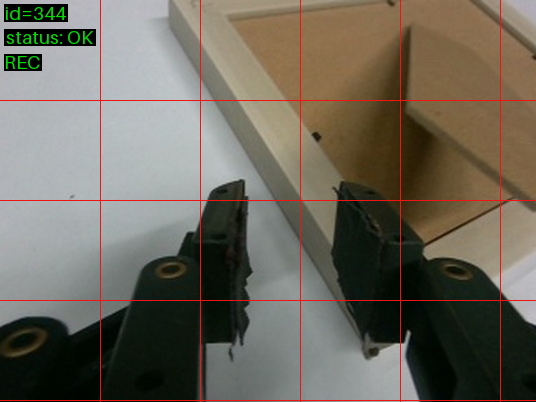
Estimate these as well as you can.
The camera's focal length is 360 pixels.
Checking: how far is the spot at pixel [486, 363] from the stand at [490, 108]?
Approximately 10.6 centimeters.
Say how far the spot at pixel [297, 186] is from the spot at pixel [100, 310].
I get 8.5 centimeters.
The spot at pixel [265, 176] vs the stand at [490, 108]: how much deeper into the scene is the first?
The gap is 3.7 centimeters.
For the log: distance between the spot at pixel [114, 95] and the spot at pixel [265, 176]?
It's about 8.4 centimeters.
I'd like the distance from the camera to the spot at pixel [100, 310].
About 12.3 centimeters from the camera.
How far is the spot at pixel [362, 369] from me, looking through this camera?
Maybe 13.2 centimeters.
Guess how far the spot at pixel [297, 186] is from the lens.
Around 14.8 centimeters.
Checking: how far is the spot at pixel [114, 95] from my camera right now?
About 17.4 centimeters.
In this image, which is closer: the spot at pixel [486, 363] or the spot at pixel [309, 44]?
The spot at pixel [486, 363], I think.
